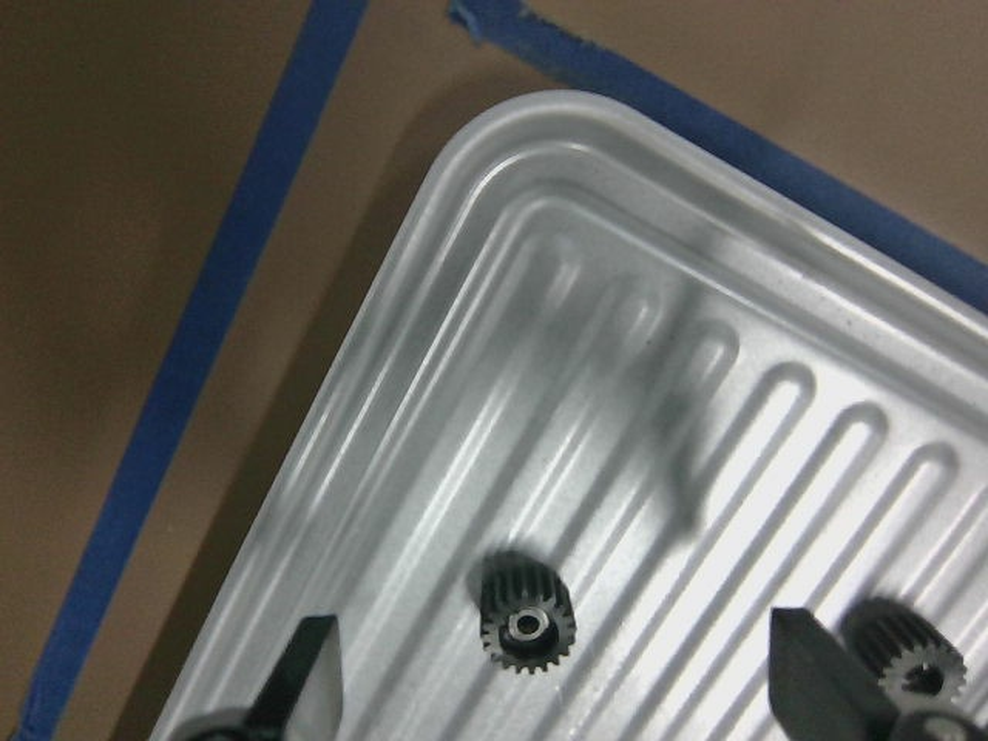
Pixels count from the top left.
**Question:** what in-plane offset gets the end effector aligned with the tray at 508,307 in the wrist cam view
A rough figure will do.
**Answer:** Left 0 inches, up 3 inches.

